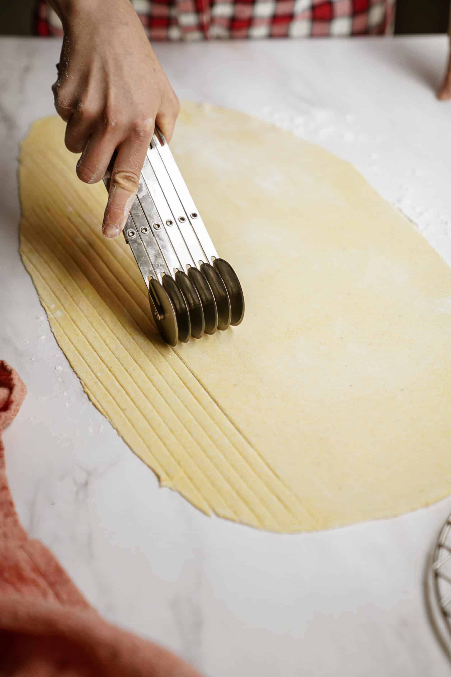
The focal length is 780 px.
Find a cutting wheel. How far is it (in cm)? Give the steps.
Position in the image: (192, 304)
Endpoints: (181, 271), (201, 336)
Span in the image = √((201 - 181)² + (336 - 271)²) = 68 px
Actual span ≈ 4.8 cm
Distance from the camera = focal length × actual span / span in the image = 780 × 4.8 / 68 = 55.1 cm
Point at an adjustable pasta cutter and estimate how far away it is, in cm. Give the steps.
Position in the image: (178, 254)
Endpoints: (155, 130), (206, 333)
Span in the image = √((206 - 155)² + (333 - 130)²) = 209 px
Actual span ≈ 15.1 cm
Distance from the camera = focal length × actual span / span in the image = 780 × 15.1 / 209 = 56.4 cm
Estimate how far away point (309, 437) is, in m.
0.533
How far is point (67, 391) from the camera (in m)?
0.554
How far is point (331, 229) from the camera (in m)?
0.660
